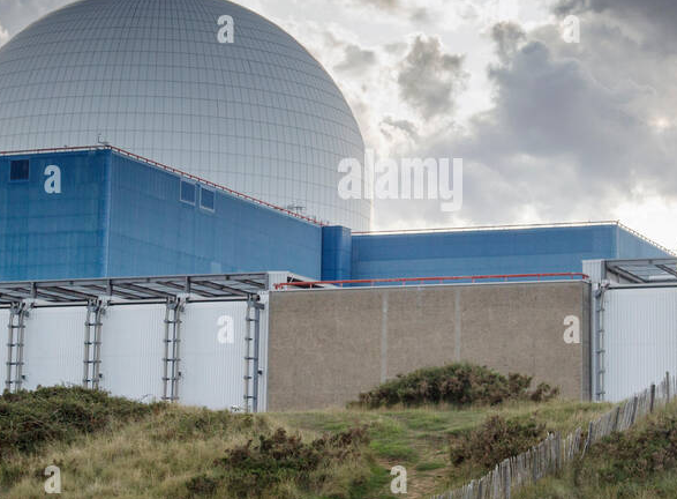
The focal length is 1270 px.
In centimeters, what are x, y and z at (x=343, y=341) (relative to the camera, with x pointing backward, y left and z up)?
(-4903, -19, -353)

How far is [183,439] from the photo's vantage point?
35.6 m

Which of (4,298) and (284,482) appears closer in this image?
(284,482)

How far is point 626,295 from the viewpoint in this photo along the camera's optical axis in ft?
150

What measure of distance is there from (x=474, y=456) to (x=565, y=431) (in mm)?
2722

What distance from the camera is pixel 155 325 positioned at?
2043 inches

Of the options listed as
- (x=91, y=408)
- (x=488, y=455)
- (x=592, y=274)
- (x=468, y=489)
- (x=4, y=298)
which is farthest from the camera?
(x=4, y=298)

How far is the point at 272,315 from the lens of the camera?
165ft

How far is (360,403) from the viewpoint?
4561 cm

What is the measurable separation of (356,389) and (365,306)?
321 centimetres

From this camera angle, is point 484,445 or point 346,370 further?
point 346,370

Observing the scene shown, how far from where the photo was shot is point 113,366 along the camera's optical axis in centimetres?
5216

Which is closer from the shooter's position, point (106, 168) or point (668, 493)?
point (668, 493)

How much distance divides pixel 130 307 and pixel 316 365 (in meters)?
8.60

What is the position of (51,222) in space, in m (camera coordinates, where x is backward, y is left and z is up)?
(-67.68, 15.06, 1.43)

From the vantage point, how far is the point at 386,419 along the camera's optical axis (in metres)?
39.7

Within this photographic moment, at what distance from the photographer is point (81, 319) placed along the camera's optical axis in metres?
52.9

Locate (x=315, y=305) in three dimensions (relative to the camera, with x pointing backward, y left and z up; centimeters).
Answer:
(-4972, 88, -218)

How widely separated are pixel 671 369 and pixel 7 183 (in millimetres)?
39511

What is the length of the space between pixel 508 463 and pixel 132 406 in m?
17.2

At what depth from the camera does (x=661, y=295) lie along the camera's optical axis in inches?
1787

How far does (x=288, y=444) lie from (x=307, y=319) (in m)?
17.0

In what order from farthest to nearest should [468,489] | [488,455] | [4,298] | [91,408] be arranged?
[4,298]
[91,408]
[488,455]
[468,489]
